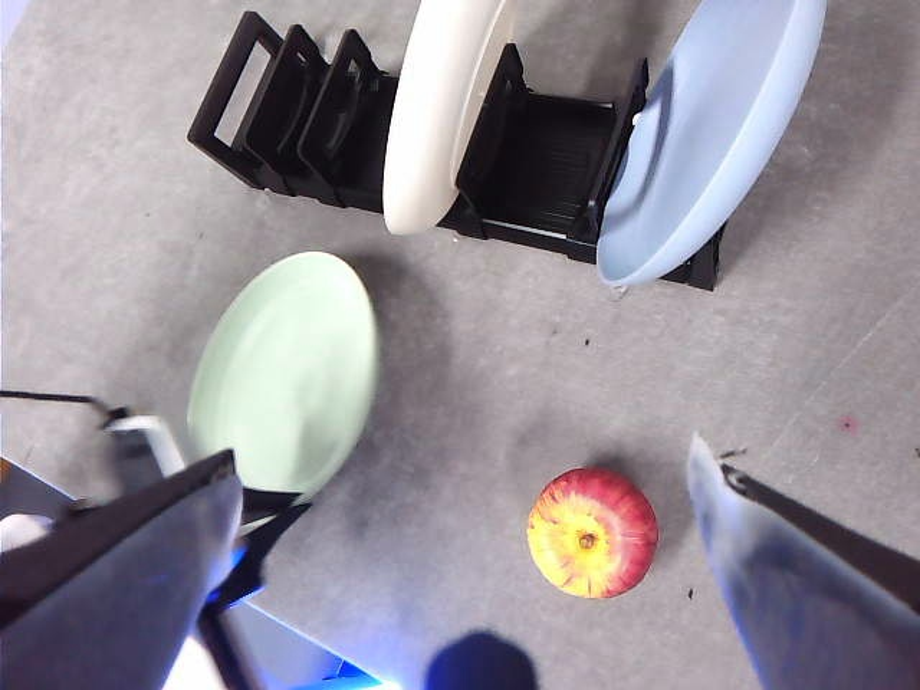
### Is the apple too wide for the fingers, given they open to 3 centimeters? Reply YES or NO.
YES.

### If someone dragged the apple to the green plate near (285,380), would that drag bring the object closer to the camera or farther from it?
farther

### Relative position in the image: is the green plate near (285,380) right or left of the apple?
left

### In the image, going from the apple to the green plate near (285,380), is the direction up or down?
up

